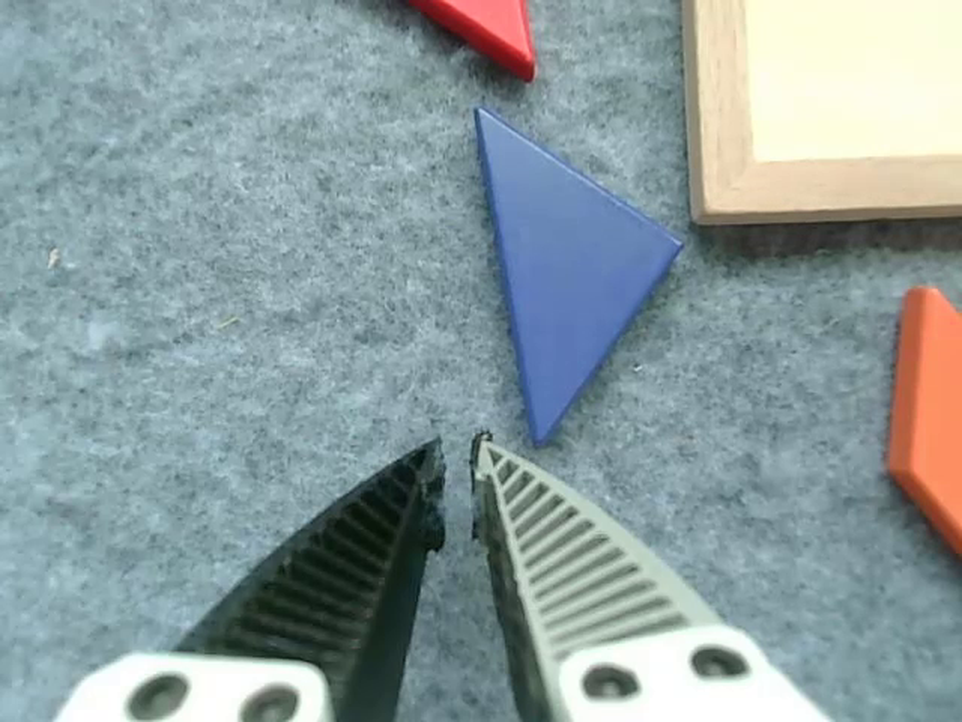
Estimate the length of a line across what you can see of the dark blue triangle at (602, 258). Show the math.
Actual size ≈ 3.3 cm
Edges: (502, 277), (681, 244)
Size in pixels = √((681 - 502)² + (277 - 244)²) = 182 px
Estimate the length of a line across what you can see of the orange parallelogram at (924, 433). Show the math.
Actual size ≈ 4.1 cm
Edges: (924, 288), (924, 513)
Size in pixels = 513 - 288 = 225 px
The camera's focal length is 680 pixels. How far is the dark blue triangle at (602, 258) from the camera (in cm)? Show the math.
Depth = focal length × actual size / size in pixels = 680 × 3.3 / 182 = 12.3 cm
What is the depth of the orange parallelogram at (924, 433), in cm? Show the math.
Depth = focal length × actual size / size in pixels = 680 × 4.1 / 225 = 12.4 cm
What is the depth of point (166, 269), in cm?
13.8
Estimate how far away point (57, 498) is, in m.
0.136
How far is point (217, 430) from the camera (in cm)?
13.6
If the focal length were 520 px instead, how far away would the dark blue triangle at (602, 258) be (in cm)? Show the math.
Depth = focal length × actual size / size in pixels = 520 × 3.3 / 182 = 9.4 cm
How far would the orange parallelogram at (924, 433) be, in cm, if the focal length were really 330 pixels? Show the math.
Depth = focal length × actual size / size in pixels = 330 × 4.1 / 225 = 6.0 cm
